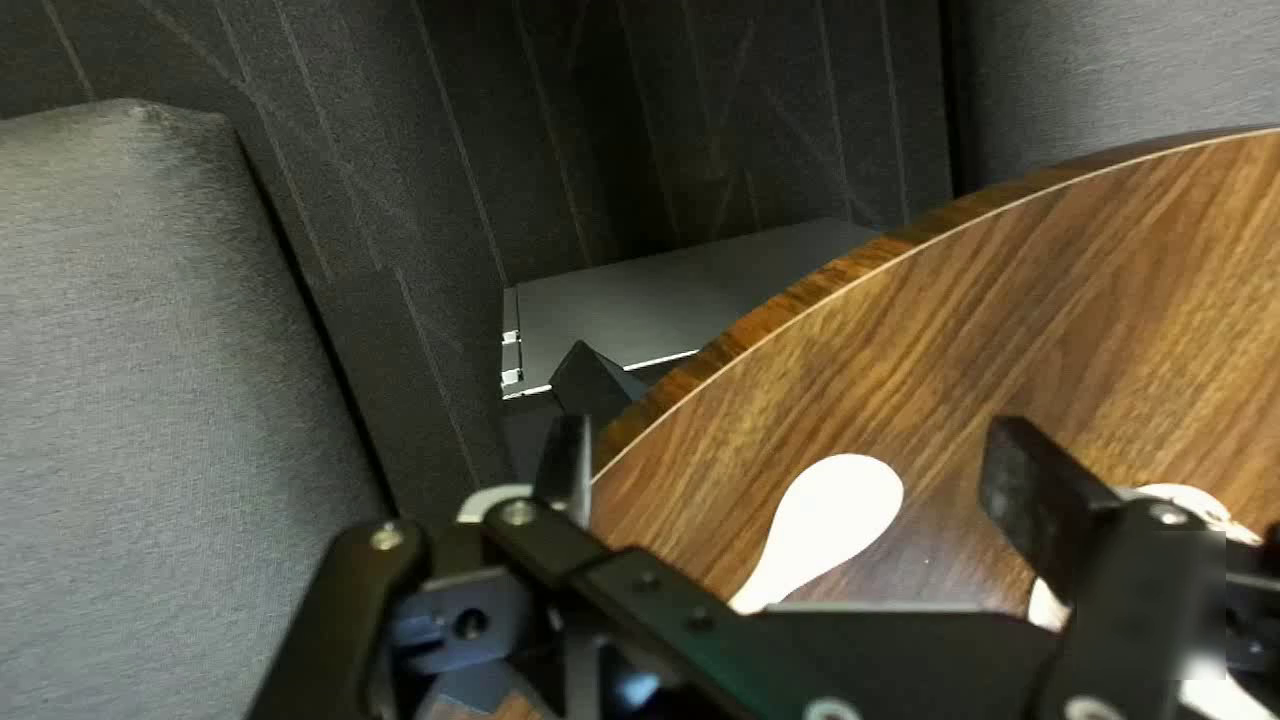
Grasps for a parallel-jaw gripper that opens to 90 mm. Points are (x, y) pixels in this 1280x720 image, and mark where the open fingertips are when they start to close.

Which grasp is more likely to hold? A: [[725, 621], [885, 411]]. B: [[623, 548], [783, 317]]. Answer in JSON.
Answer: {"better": "A", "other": "misses"}

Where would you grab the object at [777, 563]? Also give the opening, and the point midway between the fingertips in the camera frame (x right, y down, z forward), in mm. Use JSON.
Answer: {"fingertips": [[743, 489], [877, 557]], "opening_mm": 59, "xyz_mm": [56, 54, 247]}

